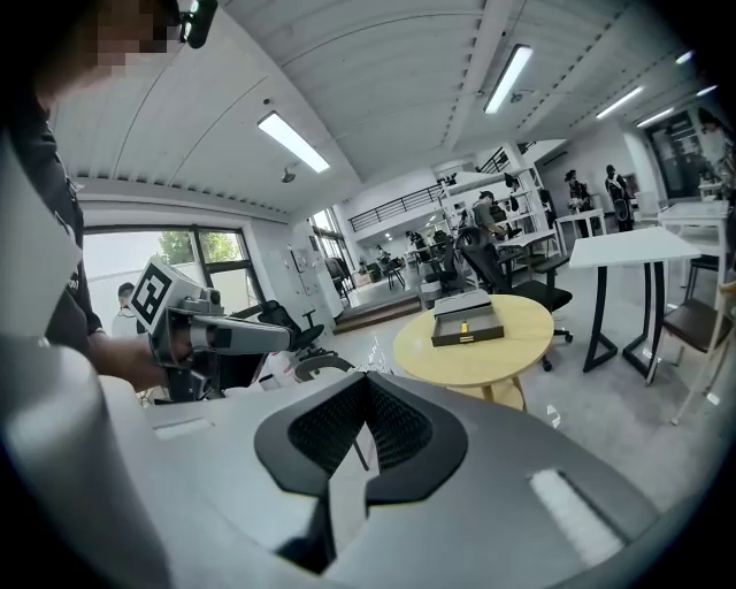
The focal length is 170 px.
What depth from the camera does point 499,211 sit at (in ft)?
11.13

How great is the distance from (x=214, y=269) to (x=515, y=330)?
333.4 centimetres

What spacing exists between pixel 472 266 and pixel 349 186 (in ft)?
10.29

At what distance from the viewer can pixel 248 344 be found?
0.15 m

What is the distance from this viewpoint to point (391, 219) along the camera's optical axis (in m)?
5.33

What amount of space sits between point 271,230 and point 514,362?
13.007 feet

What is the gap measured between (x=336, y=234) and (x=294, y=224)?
1718 millimetres

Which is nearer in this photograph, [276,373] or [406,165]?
[276,373]

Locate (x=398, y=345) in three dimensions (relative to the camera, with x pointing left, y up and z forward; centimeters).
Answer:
(-11.8, -23.1, 68.1)

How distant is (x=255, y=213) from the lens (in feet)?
9.05

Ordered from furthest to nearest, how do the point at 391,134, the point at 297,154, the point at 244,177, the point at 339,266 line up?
the point at 339,266 → the point at 391,134 → the point at 244,177 → the point at 297,154

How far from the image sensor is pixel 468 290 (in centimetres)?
298.3

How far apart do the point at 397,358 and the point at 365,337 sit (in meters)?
2.28

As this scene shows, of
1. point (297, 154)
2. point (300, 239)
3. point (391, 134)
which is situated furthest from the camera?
point (300, 239)

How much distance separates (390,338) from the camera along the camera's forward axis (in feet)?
7.98

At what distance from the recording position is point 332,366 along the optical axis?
1153mm

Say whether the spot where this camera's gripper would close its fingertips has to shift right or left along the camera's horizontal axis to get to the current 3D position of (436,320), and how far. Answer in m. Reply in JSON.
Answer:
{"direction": "right", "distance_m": 0.284}

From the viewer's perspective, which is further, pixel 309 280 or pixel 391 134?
pixel 309 280

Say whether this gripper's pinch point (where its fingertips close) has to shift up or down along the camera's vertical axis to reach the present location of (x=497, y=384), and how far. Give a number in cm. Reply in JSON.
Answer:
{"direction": "down", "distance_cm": 45.3}

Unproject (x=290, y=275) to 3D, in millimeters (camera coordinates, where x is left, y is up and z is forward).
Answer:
(1328, 225, 2767)

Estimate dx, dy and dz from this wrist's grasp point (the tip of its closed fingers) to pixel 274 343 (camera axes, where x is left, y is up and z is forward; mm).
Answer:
(93, -4, 59)

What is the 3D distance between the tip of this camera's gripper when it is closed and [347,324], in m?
3.48

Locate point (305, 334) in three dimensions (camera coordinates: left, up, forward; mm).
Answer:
(934, -660, 2404)

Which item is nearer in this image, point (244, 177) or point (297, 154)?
point (297, 154)

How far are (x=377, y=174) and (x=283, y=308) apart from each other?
10.466ft

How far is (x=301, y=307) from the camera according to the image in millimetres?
2796

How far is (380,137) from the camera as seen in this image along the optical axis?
2218mm
